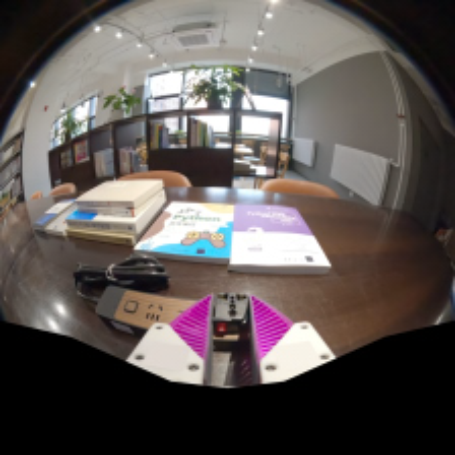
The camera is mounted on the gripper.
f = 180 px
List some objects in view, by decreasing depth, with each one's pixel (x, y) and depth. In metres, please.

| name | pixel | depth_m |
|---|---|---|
| white radiator | [303, 151] | 4.268 |
| white radiator | [364, 173] | 2.001 |
| dark wooden bookshelf | [204, 167] | 1.445 |
| green potted plant | [124, 102] | 1.313 |
| green potted plant | [216, 84] | 1.184 |
| brown chair | [169, 177] | 0.771 |
| brown chair | [275, 185] | 0.746 |
| thick book | [198, 232] | 0.386 |
| thick book | [112, 193] | 0.382 |
| thick book | [275, 240] | 0.363 |
| thick book | [88, 234] | 0.342 |
| thick book | [84, 220] | 0.338 |

